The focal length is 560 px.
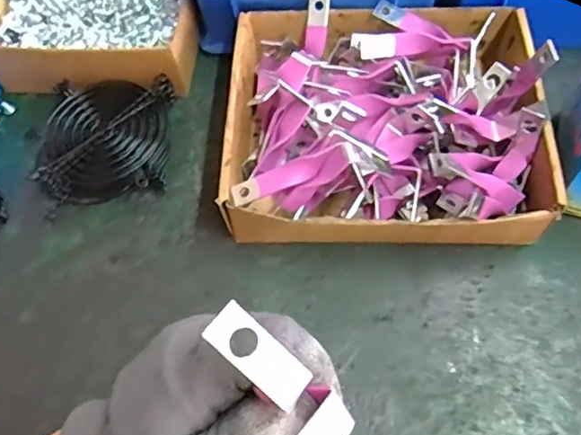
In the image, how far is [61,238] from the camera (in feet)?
1.35

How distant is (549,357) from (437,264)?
0.292ft

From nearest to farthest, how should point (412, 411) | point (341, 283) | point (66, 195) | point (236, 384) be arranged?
point (236, 384) < point (412, 411) < point (341, 283) < point (66, 195)

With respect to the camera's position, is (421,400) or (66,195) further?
(66,195)

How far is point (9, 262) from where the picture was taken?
1.335 ft

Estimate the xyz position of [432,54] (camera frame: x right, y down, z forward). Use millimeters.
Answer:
(104, -119, 408)

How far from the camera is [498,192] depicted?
355 mm

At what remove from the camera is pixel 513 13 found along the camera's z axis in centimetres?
41.7

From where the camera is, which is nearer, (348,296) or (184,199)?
(348,296)

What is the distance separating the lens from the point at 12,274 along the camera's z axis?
403mm

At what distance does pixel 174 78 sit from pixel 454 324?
0.912 feet

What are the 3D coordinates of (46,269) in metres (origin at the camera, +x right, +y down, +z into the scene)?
(-0.173, 0.037, 0.401)

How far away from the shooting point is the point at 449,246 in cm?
38.6

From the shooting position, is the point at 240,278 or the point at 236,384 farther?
the point at 240,278

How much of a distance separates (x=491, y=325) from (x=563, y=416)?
0.07 meters

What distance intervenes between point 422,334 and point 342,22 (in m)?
0.24

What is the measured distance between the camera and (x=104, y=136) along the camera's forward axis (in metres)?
0.42

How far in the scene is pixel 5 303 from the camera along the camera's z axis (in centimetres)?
39.3

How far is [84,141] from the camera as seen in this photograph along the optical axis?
1.371ft

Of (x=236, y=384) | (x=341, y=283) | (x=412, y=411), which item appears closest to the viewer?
(x=236, y=384)

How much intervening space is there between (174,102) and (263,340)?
31.7cm

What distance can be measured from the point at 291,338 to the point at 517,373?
0.663ft

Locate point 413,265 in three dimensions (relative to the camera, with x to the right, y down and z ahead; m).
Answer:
(0.084, 0.033, 0.383)
